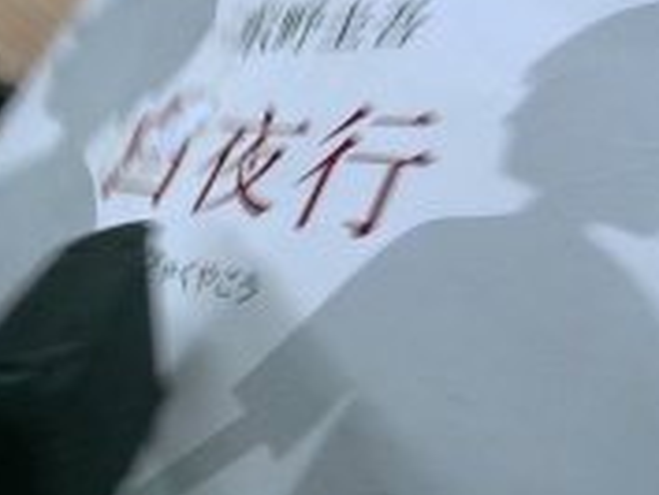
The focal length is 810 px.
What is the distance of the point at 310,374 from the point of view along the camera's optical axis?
95 mm

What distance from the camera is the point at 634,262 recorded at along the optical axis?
80 mm

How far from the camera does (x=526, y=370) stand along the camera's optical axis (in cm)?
8.2

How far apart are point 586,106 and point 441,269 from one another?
0.026 meters

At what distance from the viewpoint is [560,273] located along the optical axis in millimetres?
84

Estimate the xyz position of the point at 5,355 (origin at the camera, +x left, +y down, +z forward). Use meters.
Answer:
(0.029, 0.010, 0.073)

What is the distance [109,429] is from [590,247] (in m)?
0.052

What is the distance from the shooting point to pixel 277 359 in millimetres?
98

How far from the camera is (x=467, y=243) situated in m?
0.093

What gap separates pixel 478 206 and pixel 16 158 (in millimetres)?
131

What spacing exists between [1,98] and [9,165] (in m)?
0.028

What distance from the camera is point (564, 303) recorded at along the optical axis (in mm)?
83

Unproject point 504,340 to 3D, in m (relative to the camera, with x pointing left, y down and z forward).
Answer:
(-0.018, 0.010, 0.084)

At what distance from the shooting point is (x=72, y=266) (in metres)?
0.090

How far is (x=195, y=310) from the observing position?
0.372 feet

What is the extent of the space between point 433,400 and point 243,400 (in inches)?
0.96

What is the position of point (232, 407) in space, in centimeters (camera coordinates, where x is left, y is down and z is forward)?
(1.2, 1.9, 9.8)
